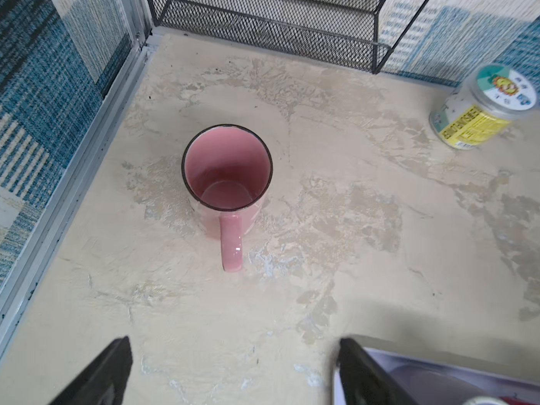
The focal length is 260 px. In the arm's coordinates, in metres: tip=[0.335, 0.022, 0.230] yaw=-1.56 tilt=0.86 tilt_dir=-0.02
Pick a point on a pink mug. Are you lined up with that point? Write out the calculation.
Pink mug: at (227, 161)
Spot straight below the gripper: (225, 305)
Error right in the picture ≈ 0.001 m
Error up in the picture ≈ 0.146 m
Picture right, in the arm's axes = (cos(yaw), sin(yaw)) = (cos(-1.56), sin(-1.56)) = (0.011, -1.000)
Picture up, in the arm's axes = (-sin(yaw), cos(yaw)) = (1.000, 0.011)
Move = error right × picture right + error up × picture up = 0.001 × (0.011, -1.000) + 0.146 × (1.000, 0.011) = (0.146, 0.001) m
Goal = tip + move = (0.335, 0.022) + (0.146, 0.001) = (0.481, 0.023) m
Length of the move = √(0.146² + 0.001²) = 0.146 m
Lined up (within 0.02 m)? 0.146 ≥ 0.02, so no
